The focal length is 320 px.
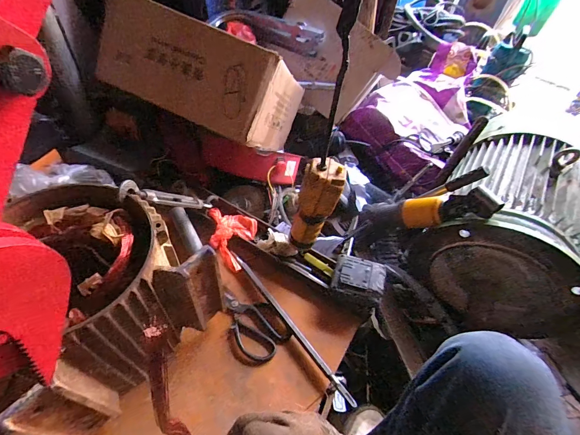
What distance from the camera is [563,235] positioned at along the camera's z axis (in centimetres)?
63.3

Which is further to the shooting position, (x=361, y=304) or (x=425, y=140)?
(x=425, y=140)

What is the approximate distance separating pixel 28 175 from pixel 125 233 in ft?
1.111

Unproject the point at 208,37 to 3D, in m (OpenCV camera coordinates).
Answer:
(-0.163, -0.361, 0.651)

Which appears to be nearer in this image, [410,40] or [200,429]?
[200,429]

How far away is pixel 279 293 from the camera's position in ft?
2.048

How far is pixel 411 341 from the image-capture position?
68.9cm

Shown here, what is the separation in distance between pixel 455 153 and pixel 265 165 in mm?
570

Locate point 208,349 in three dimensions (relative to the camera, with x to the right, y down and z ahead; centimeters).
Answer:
(-13.9, 22.6, 55.4)

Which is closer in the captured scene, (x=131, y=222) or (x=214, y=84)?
(x=131, y=222)

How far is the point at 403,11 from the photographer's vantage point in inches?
55.74

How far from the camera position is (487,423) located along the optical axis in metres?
0.318

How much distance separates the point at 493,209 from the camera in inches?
23.64

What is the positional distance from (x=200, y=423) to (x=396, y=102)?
102.0cm

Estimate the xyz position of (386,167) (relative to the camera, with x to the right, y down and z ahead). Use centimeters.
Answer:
(29.4, -15.4, 99.2)

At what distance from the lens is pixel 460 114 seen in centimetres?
113.3

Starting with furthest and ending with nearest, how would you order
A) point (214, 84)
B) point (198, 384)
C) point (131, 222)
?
point (214, 84) > point (198, 384) > point (131, 222)

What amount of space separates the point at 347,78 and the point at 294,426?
942 mm

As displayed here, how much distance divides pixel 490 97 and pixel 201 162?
3.773ft

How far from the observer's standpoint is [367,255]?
2.901 feet

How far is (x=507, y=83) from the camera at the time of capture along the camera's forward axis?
1222 millimetres

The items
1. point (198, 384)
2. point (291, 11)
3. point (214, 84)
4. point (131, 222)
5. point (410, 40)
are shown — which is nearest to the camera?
point (131, 222)

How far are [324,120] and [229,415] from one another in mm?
837
